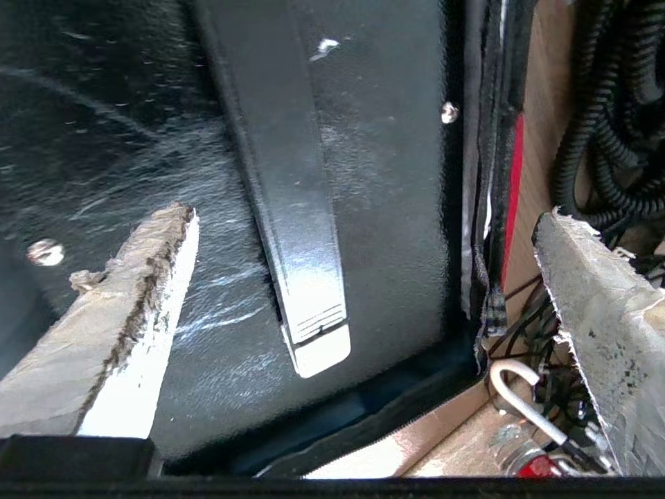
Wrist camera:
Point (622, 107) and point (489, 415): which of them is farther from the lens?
Point (489, 415) is the farther one.

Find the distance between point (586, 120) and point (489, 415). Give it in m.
Around 0.429 metres, point to point.

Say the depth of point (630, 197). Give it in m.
Looks like 0.470 metres.

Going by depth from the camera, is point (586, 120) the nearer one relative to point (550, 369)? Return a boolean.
True

